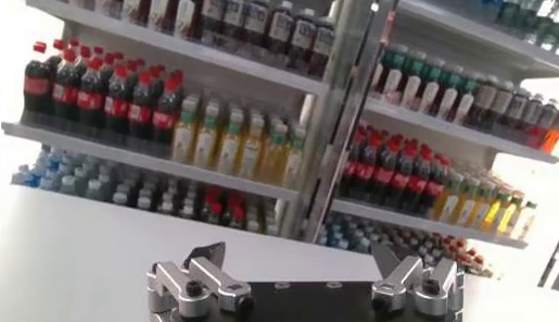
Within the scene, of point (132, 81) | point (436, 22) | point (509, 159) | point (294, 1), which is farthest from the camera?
point (509, 159)

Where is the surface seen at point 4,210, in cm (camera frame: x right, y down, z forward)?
(-37.8, 6.8, 48.9)

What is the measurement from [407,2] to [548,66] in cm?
65.0

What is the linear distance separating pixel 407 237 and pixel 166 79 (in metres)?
1.134

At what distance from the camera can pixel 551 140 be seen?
1.328 metres

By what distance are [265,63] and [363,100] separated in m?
0.320

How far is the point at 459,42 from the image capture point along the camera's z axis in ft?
4.598

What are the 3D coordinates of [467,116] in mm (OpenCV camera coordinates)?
(684, -160, 1285)

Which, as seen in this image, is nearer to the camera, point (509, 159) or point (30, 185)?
point (30, 185)

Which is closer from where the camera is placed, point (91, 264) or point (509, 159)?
point (91, 264)

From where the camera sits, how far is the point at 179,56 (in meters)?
1.333

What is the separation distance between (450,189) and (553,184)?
2.308 feet

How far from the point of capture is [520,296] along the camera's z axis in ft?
2.408

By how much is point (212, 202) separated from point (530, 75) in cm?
147.5

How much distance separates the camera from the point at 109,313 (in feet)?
1.239

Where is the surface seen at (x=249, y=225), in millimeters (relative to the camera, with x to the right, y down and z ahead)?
(-101, 213, 1185)

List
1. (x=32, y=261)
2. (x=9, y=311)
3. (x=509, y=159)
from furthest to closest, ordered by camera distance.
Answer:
1. (x=509, y=159)
2. (x=32, y=261)
3. (x=9, y=311)

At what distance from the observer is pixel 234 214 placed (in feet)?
3.851

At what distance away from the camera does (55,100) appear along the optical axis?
1.004 meters

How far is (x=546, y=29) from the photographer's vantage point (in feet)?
4.140

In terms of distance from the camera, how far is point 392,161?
1.227 metres

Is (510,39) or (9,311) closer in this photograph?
(9,311)

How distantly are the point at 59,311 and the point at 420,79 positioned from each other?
118.6 cm
